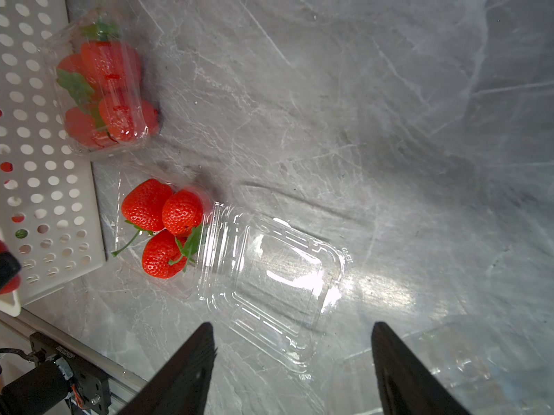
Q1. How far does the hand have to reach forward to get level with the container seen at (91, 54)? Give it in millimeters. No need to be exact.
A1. 152

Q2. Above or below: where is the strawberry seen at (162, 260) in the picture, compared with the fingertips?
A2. above

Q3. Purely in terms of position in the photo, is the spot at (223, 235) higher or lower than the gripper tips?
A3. higher

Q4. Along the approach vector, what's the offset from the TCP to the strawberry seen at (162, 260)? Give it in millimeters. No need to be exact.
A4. 102

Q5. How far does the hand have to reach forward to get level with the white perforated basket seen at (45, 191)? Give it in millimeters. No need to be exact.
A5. 158

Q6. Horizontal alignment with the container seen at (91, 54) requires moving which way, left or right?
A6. left

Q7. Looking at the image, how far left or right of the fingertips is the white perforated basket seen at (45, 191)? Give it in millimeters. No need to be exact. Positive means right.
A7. -262

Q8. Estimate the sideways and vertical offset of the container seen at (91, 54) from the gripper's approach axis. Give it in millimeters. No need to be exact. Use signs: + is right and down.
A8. -164, -104

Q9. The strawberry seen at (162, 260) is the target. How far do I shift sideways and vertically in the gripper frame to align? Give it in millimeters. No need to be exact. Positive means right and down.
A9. -119, 49

